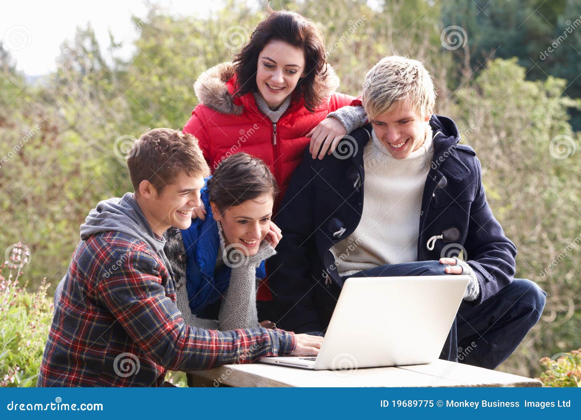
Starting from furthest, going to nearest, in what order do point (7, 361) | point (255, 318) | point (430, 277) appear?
point (7, 361) → point (255, 318) → point (430, 277)

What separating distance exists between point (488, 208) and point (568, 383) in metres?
1.07

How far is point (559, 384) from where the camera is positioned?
24.1 ft

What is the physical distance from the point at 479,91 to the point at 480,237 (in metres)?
14.5

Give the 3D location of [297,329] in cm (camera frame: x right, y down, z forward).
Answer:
(3, 57, 640)

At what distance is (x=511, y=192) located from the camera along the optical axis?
18.0m

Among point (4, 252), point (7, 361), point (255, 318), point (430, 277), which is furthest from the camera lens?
point (4, 252)

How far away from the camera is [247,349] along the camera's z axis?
192 inches

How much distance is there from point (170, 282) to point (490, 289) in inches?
75.2

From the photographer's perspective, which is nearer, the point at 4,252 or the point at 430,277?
the point at 430,277

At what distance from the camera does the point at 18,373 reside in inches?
276

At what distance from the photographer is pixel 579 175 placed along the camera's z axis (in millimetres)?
19297

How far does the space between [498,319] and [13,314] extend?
289cm

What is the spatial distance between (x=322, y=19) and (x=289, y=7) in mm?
972

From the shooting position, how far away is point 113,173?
16.7 m

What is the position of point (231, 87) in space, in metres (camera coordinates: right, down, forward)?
(-0.31, -0.65, 7.16)

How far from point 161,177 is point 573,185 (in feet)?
47.8

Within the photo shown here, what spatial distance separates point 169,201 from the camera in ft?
16.6

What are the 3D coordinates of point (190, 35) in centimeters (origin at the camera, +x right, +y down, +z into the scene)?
(-120, -211, 1620)

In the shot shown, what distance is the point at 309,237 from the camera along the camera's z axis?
269 inches

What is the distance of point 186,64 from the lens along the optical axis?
52.6ft

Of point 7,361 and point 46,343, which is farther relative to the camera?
point 7,361

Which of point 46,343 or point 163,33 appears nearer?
point 46,343
